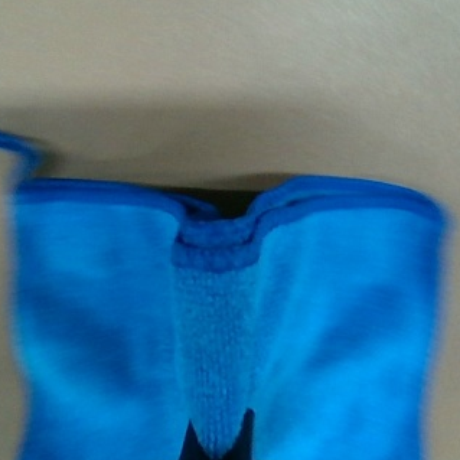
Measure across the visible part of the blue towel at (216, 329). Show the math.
Physical size ~ 15.3 cm
Edges: (13, 312), (432, 348)
Size in the image = sqrt((432 - 13)**2 + (348 - 312)**2) = 421 px
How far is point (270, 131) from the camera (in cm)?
20.0
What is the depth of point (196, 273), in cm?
15.1
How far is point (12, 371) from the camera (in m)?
0.226
